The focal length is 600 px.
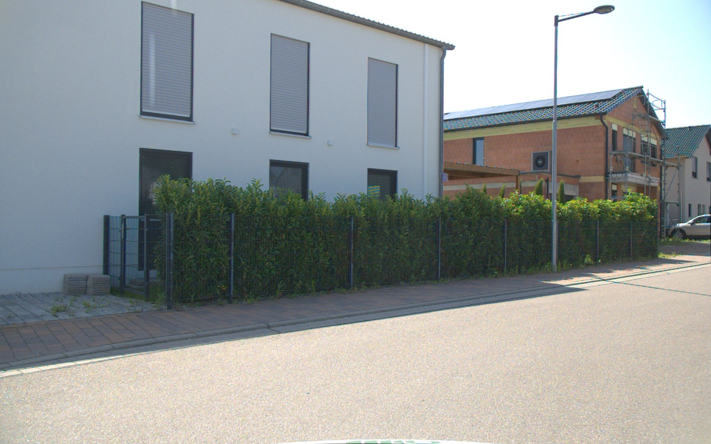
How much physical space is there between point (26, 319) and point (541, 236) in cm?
1220

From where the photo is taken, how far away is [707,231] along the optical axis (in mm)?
36303

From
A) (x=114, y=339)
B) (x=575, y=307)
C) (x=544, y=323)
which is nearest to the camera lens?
(x=114, y=339)

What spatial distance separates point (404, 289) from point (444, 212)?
254cm

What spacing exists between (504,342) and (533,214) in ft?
29.7

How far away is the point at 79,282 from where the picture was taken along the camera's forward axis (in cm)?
1031

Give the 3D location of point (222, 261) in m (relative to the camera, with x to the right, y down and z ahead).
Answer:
(-2.17, 0.64, 9.34)

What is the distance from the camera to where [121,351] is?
6.42 meters

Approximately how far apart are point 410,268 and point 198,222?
191 inches

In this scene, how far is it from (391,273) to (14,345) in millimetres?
6984

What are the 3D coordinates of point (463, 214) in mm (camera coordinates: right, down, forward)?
(2321, -83, 13618)

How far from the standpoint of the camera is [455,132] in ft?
109

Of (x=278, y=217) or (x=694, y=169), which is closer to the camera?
(x=278, y=217)

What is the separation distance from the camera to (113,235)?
434 inches

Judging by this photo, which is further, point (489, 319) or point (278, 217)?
point (278, 217)

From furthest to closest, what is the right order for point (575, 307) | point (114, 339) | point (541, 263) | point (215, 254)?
point (541, 263) → point (575, 307) → point (215, 254) → point (114, 339)

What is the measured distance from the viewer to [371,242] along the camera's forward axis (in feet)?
38.2

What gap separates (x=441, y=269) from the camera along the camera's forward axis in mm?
13124

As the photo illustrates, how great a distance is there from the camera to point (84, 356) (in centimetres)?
622

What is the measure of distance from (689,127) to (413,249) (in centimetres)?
3851

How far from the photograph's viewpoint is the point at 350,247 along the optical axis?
11236mm

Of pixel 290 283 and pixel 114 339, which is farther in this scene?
pixel 290 283

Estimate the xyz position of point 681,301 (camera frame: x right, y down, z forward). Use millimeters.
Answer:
(5832, 1445, 10884)
